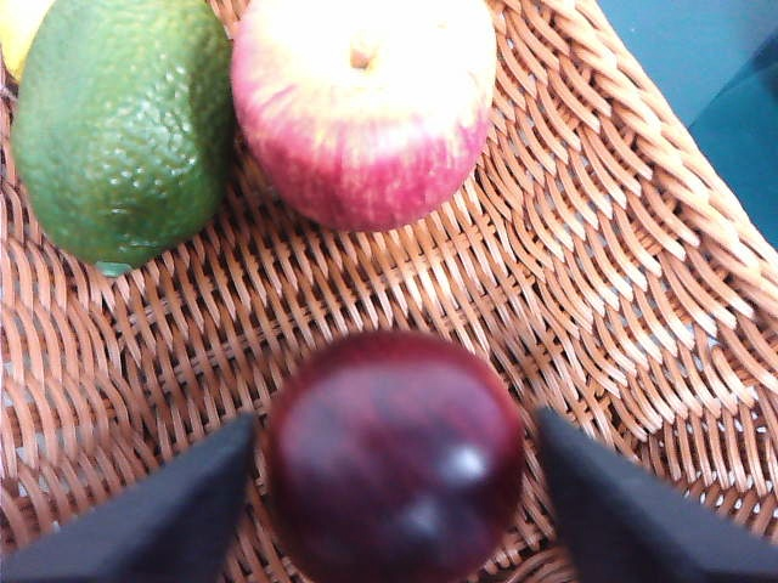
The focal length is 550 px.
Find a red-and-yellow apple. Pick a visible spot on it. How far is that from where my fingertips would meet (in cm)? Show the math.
Where the fingertips would meet: at (402, 424), depth ≈ 12.3 cm
Red-and-yellow apple: at (366, 109), depth ≈ 12.6 cm
Ahead = object depth - fingertip depth = 12.6 - 12.3 = 0.3 cm
Right of the fingertips ≈ -0.8 cm
Down from the fingertips ≈ -7.1 cm
Distance = √(ahead² + right² + down²) = √(0.3² + (-0.8)² + (-7.1)²) = 7.2 cm
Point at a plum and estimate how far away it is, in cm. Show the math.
Position in the image: (395, 467)
Edges: (265, 456), (523, 456)
Size in pixels = 523 - 265 = 258 px
Real size ≈ 5.5 cm
Distance = focal length · real size / size in pixels = 550 · 5.5 / 258 = 11.7 cm
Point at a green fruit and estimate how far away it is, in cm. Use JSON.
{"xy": [123, 128], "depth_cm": 13.7}
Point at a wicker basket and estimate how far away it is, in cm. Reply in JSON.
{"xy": [608, 305], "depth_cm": 16.3}
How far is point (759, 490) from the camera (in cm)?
13.6
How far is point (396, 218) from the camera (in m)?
0.146
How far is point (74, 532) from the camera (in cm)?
7.7
